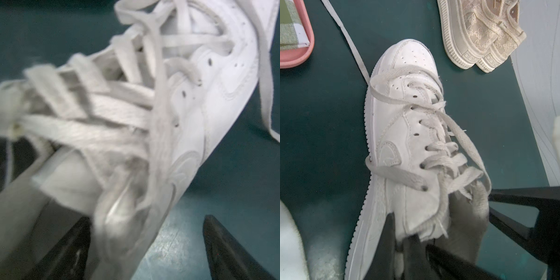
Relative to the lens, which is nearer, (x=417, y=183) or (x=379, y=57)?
(x=417, y=183)

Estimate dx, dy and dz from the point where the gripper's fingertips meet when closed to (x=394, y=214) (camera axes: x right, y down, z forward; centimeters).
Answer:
(-0.2, -0.9, -0.6)

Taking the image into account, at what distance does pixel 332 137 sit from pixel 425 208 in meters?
0.117

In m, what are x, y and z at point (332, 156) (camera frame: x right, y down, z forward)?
(-0.087, 0.015, 0.147)

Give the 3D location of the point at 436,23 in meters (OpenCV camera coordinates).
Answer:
(0.029, -0.200, 0.289)

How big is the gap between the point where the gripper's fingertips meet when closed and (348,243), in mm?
86

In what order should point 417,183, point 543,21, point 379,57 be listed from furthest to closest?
point 543,21, point 379,57, point 417,183

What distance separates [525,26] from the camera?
1.562 feet

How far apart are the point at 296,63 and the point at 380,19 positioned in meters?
0.137

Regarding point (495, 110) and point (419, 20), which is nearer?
point (419, 20)

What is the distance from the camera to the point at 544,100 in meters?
0.466

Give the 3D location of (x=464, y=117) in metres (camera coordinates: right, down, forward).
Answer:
(0.077, -0.038, 0.290)

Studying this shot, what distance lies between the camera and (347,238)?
14.3 cm

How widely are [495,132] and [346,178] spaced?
11.74 inches

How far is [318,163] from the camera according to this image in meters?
0.138

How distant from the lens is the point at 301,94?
137 mm

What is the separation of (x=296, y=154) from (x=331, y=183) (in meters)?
0.040

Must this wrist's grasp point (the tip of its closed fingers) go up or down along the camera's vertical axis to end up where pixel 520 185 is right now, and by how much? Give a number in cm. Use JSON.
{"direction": "down", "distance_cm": 4.1}

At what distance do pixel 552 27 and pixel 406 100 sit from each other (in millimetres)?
509

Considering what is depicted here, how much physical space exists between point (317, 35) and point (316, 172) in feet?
0.451

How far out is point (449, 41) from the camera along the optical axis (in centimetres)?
28.1

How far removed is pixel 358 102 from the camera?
0.564 ft

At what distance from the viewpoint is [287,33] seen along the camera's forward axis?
0.122 meters

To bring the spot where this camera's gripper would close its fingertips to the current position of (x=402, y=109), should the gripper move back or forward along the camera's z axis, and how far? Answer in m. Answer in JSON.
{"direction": "forward", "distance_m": 0.042}

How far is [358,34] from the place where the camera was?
0.186 m

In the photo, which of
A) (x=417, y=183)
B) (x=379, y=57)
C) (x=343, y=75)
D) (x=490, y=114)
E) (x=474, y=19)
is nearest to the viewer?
(x=417, y=183)

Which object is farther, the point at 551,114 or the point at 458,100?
the point at 551,114
